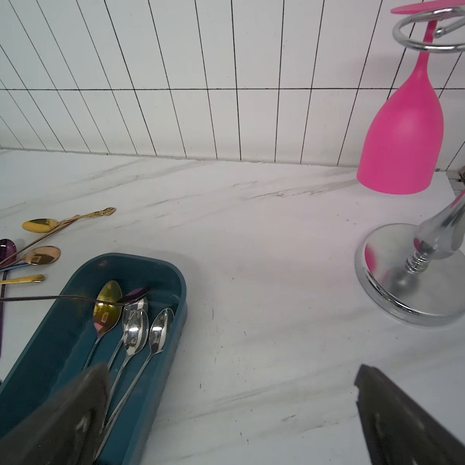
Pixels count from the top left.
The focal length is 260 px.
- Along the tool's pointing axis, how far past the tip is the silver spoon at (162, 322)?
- 19.7 centimetres
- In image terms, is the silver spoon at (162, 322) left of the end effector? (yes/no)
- yes
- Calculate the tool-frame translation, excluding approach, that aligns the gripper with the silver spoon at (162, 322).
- 9.3 centimetres left / 16.6 centimetres down
